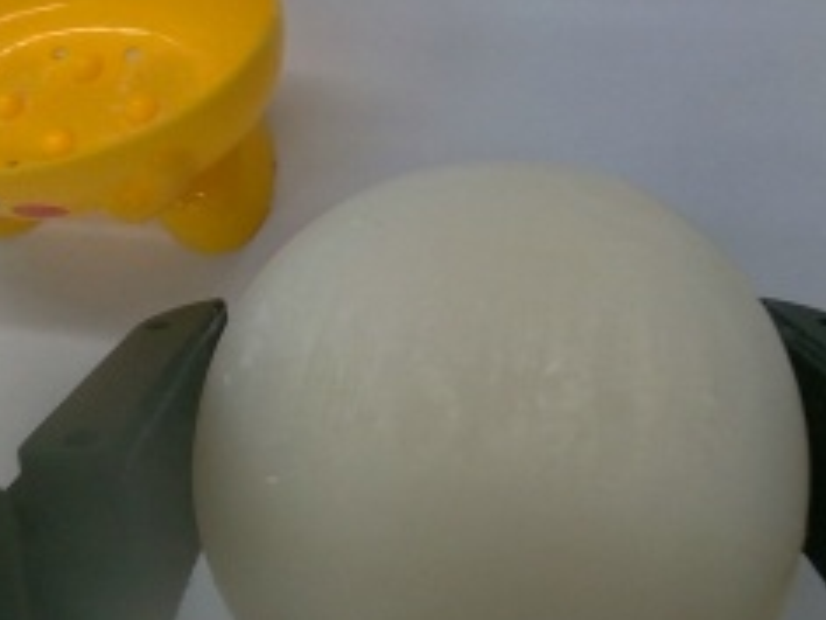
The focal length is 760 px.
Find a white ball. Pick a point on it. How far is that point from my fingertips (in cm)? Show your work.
Where the fingertips would meet: pixel (478, 345), depth: about 11.2 cm
White ball: pixel (498, 467), depth: about 6.4 cm
Ahead = object depth - fingertip depth = 6.4 - 11.2 = -4.8 cm
Right of the fingertips: about -0.2 cm
Down from the fingertips: about 0.7 cm
Straight-line distance = sqrt(ahead^2 + right^2 + down^2) = sqrt((-4.8)^2 + (-0.2)^2 + 0.7^2) = 4.9 cm
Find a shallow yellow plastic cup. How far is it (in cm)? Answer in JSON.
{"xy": [5, 54], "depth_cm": 18.4}
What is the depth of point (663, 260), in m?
0.072
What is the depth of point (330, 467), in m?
0.065
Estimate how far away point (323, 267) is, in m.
0.073
